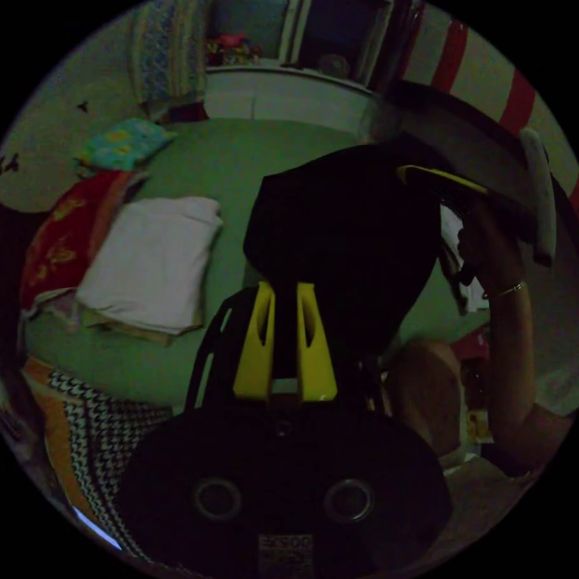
Q: Which object has the greater depth, pixel (128, 299) or pixel (182, 192)?
A: Pixel (182, 192)
Q: Which object has the greater depth, pixel (168, 176) or pixel (136, 337)?
A: Pixel (168, 176)
Q: Which object has the greater depth, pixel (209, 274) or pixel (143, 322)?
A: Pixel (209, 274)
Q: I'd like the distance from the camera to pixel (159, 321).
A: Around 0.265 m
Q: Give the 3D distance separating pixel (209, 274) and pixel (168, 176).
A: Around 0.507 m
